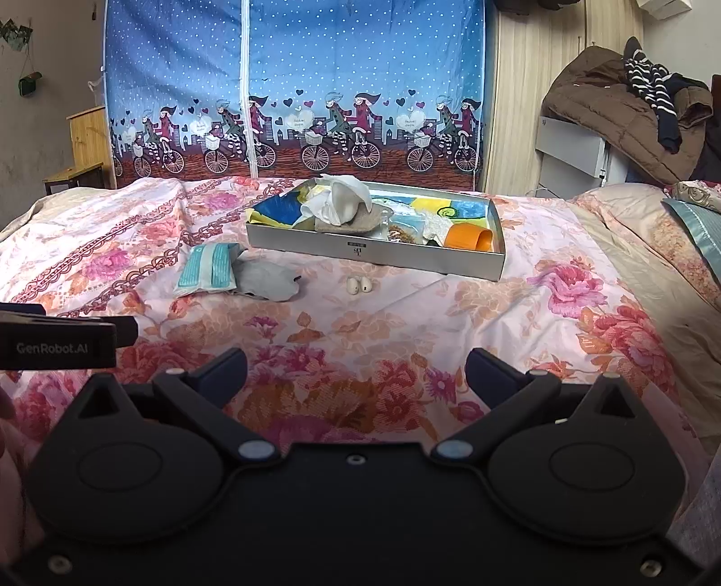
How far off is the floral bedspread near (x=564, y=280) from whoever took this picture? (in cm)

The floral bedspread near (x=564, y=280) sits about 40.4 cm away.

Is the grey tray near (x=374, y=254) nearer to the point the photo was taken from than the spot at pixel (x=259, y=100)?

yes

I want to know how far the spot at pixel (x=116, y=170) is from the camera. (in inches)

I'd say 45.8 in.

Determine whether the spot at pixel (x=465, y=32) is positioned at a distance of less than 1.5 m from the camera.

yes

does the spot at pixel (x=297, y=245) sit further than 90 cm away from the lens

no

